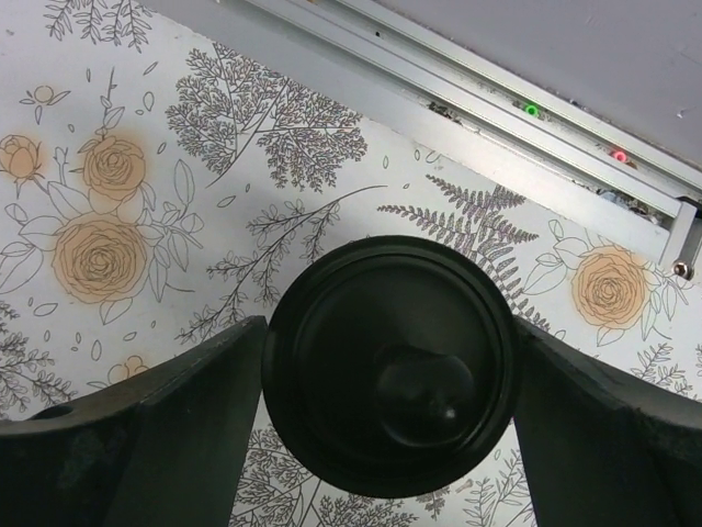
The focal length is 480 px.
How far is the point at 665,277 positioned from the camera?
0.227 m

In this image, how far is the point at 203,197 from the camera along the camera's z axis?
219 mm

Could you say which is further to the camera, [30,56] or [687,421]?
[30,56]

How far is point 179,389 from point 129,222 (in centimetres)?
14.7

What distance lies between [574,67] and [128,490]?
10.39 inches

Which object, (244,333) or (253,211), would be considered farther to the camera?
(253,211)

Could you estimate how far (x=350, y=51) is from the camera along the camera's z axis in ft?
0.800

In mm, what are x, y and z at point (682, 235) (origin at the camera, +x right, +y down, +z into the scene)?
(183, -16, 248)

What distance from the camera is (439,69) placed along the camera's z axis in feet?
0.846

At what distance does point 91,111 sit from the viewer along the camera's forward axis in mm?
219

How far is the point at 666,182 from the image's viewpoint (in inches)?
10.21

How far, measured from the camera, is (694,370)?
0.224 meters

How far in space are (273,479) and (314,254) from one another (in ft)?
0.334

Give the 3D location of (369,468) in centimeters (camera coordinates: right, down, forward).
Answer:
(0.4, 4.7, 10.9)

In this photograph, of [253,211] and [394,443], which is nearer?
[394,443]

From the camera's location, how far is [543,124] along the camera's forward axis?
26.2 cm

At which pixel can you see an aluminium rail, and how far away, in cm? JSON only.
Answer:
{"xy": [487, 104], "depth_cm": 25.2}

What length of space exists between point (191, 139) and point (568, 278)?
18.9 centimetres
